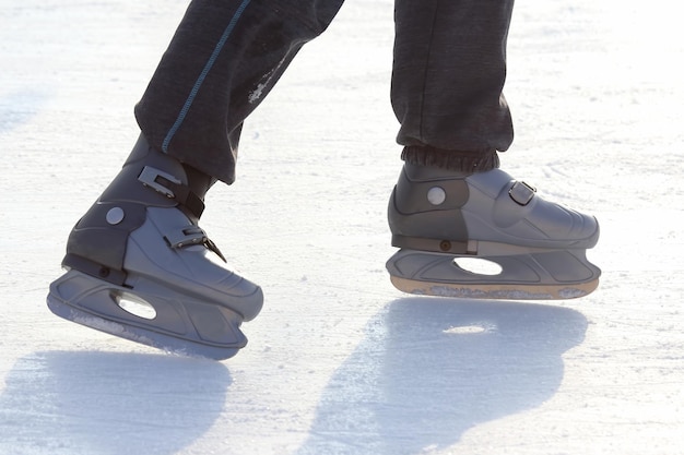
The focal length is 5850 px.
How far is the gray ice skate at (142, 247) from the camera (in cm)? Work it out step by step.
Opposite edges: (76, 223), (263, 303)
Actual size ~ 27.2 cm
Size in pixels = sqrt((263 - 76)**2 + (303 - 223)**2) = 203 px
Distance = focal length * actual size / size in pixels = 5850 * 27.2 / 203 = 783.8 cm
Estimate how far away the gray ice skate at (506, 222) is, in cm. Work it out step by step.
Opposite edges: (387, 222), (599, 237)
Actual size ~ 29.0 cm
Size in pixels = sqrt((599 - 387)**2 + (237 - 222)**2) = 213 px
Distance = focal length * actual size / size in pixels = 5850 * 29.0 / 213 = 796.5 cm
